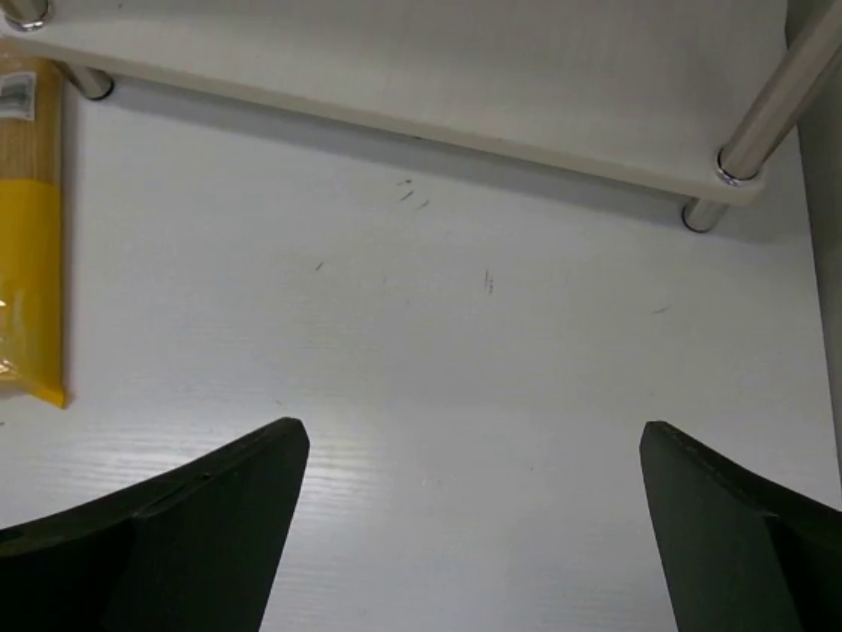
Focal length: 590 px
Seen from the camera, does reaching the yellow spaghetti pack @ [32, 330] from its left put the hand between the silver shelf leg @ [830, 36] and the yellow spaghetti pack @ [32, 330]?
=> no
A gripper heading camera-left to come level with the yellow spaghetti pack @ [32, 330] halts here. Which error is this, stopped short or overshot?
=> stopped short
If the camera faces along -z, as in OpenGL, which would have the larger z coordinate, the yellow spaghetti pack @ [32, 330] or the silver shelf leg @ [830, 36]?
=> the silver shelf leg
